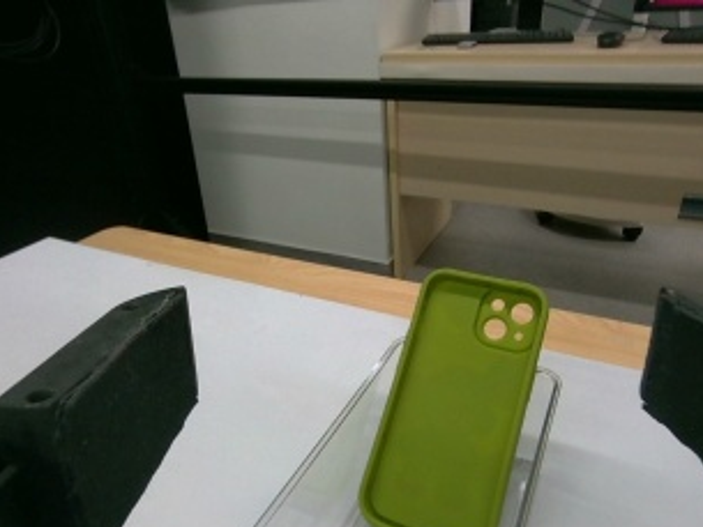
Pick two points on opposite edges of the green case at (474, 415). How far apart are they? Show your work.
Actual span: about 7.5 cm
Edges: (390, 395), (520, 427)
Apparent span = sqrt((520 - 390)^2 + (427 - 395)^2) = 134 px
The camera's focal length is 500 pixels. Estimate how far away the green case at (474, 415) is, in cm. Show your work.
Depth = focal length * actual span / apparent span = 500 * 7.5 / 134 = 28.0 cm
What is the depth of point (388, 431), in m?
0.288
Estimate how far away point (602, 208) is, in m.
1.345
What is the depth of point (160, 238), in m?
0.700
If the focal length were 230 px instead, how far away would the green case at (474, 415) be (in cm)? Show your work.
Depth = focal length * actual span / apparent span = 230 * 7.5 / 134 = 12.9 cm
